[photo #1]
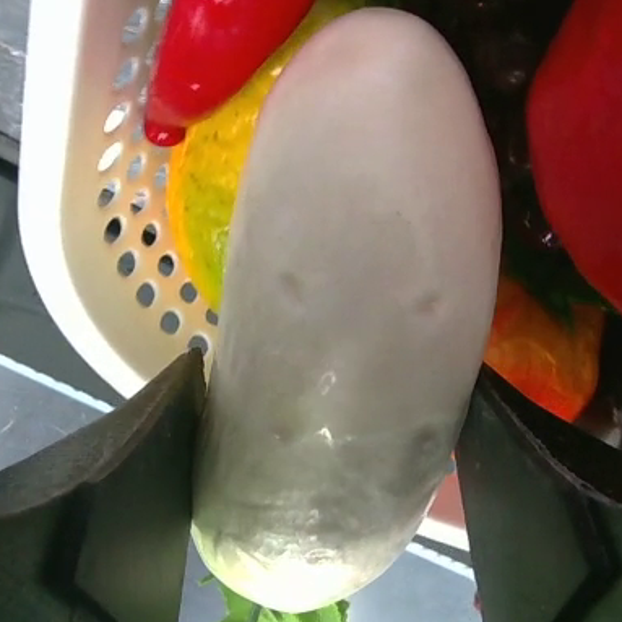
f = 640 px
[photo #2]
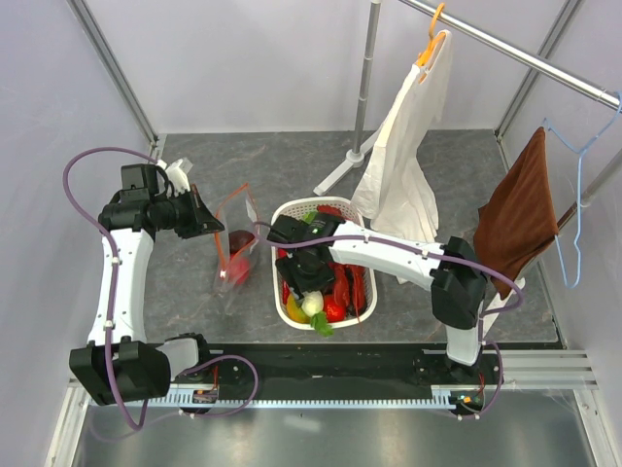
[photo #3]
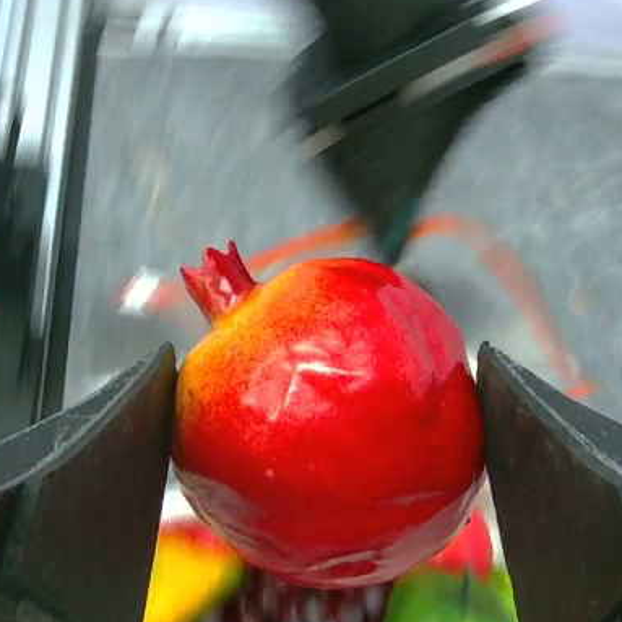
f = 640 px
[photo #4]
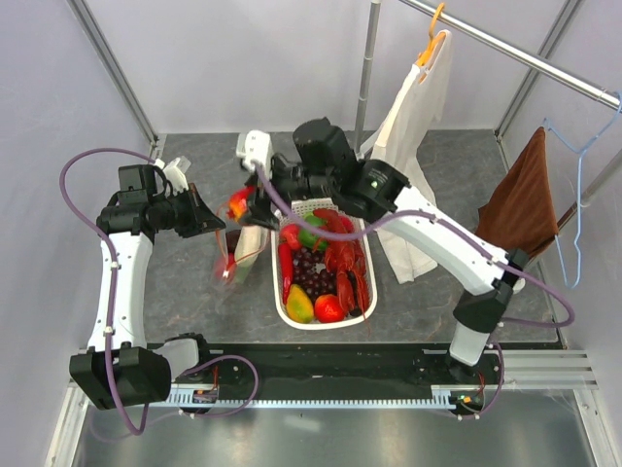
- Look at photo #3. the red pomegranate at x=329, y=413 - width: 6.5 centimeters
